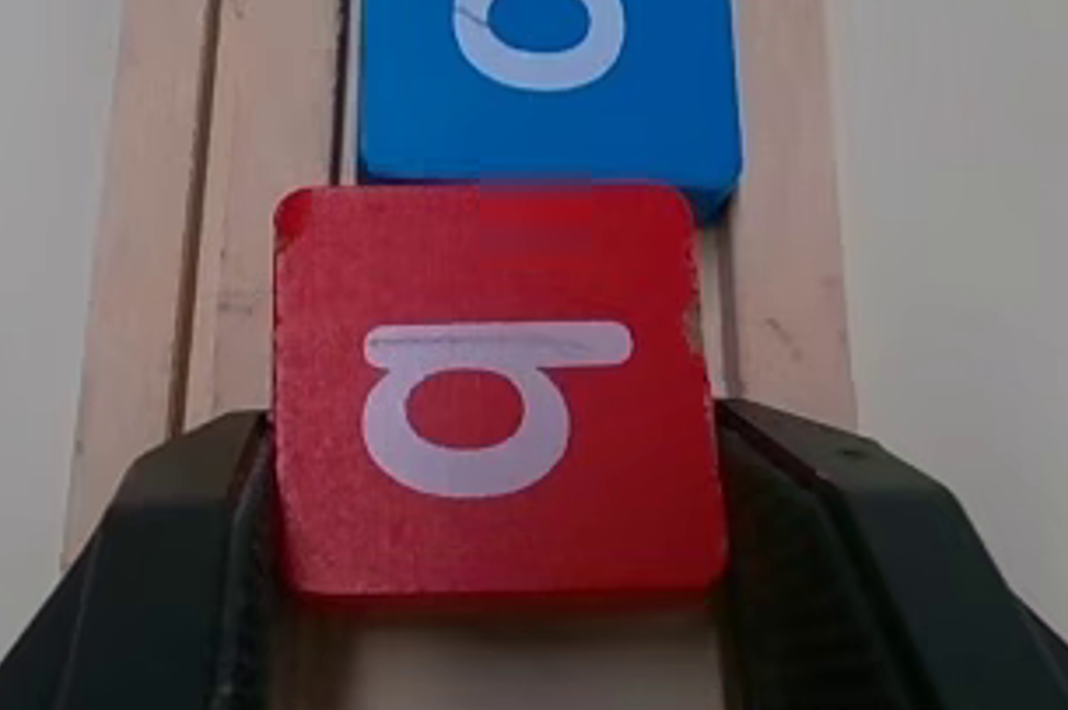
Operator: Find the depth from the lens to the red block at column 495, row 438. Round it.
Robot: 0.09 meters
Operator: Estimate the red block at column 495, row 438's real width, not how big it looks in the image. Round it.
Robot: 0.03 meters
